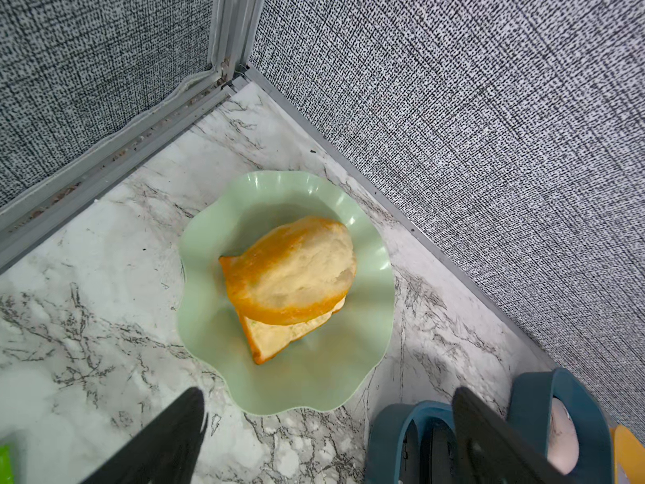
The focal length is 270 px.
depth of the spot at pixel <316, 359> (centimeters)	28.8
est. distance the spot at pixel <466, 90> to the spot at pixel <487, 275> (centimeters)	30.5
camera depth of the spot at pixel <487, 275> (centimeters)	48.5
